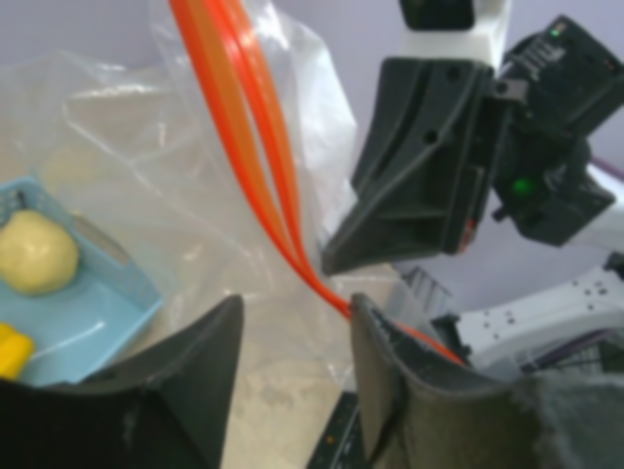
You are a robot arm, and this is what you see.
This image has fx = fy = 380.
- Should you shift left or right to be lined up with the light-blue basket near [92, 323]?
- To line up with the light-blue basket near [92, 323], the gripper must shift left.
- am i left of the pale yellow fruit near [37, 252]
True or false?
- False
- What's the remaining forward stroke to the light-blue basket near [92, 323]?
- For the fingertips to be even with the light-blue basket near [92, 323], the arm must advance 14 cm.
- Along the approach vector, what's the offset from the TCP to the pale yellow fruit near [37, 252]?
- Measured along the approach axis, the fingertips are short of the pale yellow fruit near [37, 252] by 17 cm.
